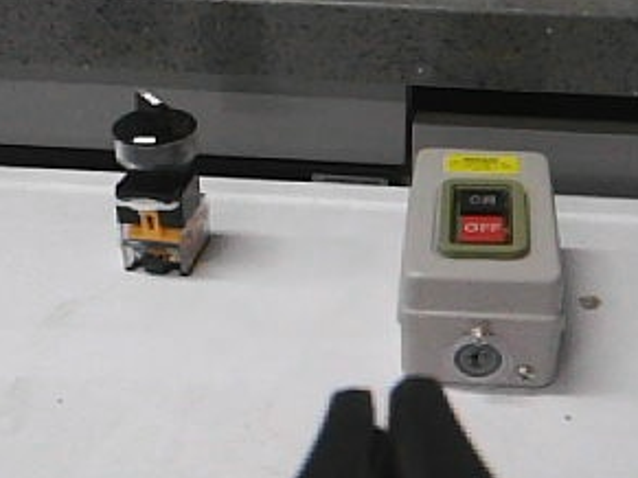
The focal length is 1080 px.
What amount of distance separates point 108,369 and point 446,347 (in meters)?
0.13

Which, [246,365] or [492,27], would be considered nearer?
[246,365]

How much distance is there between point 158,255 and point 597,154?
216 millimetres

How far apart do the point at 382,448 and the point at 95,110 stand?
0.46m

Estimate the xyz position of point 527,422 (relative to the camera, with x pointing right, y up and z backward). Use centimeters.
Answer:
(7.4, -6.5, -38.7)

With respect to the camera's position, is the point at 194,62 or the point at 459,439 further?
the point at 194,62

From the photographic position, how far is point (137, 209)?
17.81 inches

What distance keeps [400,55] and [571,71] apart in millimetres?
78

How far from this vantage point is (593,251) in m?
0.48

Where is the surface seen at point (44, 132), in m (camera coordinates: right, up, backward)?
(-0.140, 0.055, -0.559)

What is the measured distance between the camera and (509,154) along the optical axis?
0.45 metres

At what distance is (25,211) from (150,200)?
10.2 centimetres

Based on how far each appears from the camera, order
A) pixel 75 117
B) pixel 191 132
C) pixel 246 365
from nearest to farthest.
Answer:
pixel 246 365 → pixel 191 132 → pixel 75 117

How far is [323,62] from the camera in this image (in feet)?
1.64

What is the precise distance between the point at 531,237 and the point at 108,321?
0.17m

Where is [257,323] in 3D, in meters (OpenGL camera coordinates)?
(-0.025, -0.034, -0.443)

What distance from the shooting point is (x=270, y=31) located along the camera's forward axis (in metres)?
0.50

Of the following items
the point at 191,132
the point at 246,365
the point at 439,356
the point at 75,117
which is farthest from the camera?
the point at 75,117

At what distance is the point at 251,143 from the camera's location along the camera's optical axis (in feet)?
1.80

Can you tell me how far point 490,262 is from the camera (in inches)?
15.10

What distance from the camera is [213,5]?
0.49m

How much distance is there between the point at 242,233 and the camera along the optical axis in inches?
19.81

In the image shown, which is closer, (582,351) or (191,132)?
(582,351)
